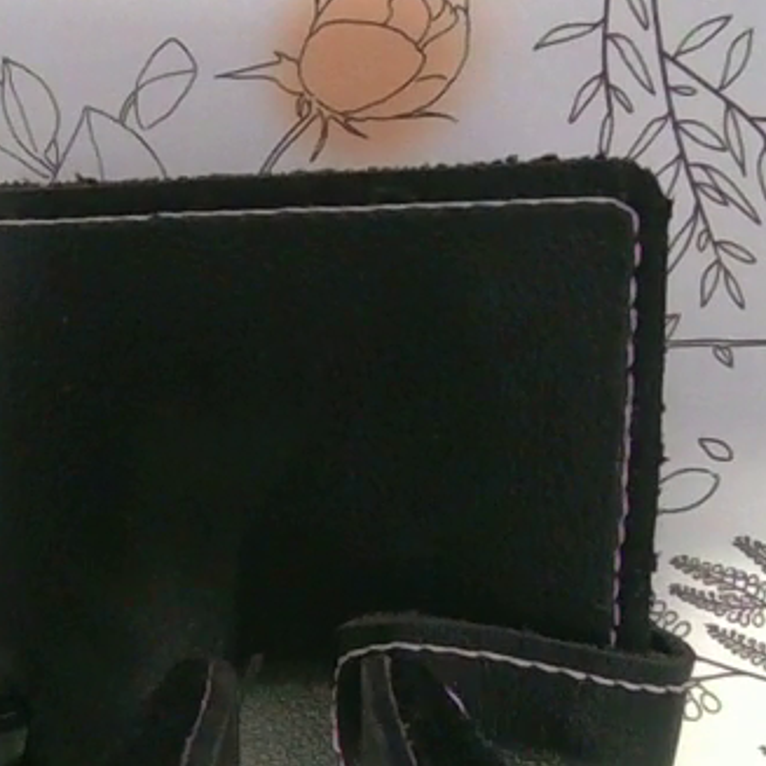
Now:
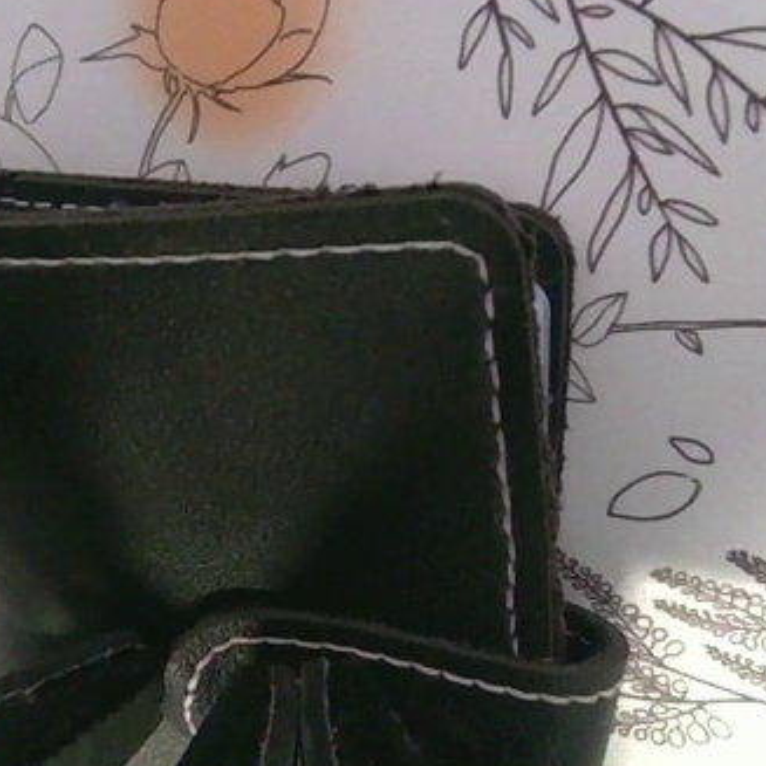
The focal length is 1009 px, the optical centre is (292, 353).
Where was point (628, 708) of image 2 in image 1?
hidden
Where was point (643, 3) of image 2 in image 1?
[719, 88]
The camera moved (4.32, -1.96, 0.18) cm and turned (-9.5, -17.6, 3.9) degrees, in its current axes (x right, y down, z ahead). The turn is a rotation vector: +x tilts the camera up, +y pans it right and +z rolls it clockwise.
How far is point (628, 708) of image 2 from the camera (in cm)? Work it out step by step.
In image 1: hidden, so can't triangulate
Depth ≈ 10.4 cm
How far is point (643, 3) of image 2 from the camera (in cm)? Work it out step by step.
In image 1: (719, 88)
Lens distortion: small
Without the rotation = (719, 88) rotated by (9.5, 17.6, -3.9) degrees = (1174, -235)
Disparity in x = 1174 - 643 = 531 px
Pixels from centre = 1174 - 292 = 882 px
Depth = (focal length * move right - pixels from centre * move ahead) / disparity = (1009 * 4.32 - 882 * 0.18) / 531 = (4358.88 - 158.76) / 531 = 4200.12 / 531 = 7.9 cm
